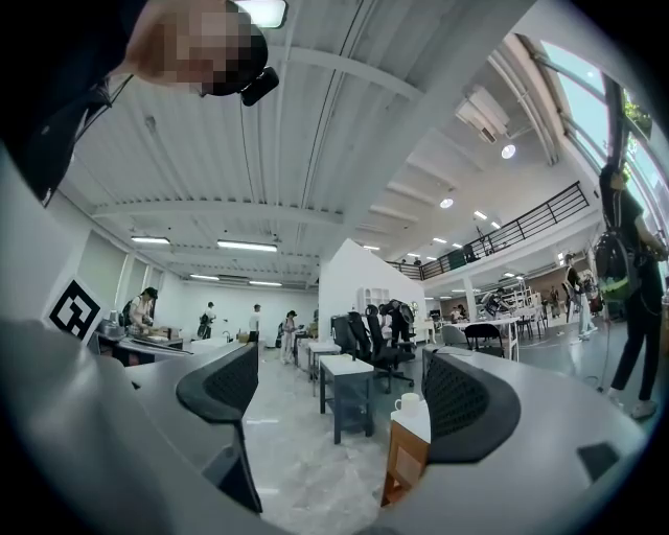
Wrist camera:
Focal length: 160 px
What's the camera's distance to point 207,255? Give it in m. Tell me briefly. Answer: 3.28 meters or so.
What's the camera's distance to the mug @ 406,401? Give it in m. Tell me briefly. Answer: 0.56 meters or so.
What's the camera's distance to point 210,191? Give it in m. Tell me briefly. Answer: 1.73 meters or so.
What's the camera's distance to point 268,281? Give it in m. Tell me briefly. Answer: 5.36 meters or so.
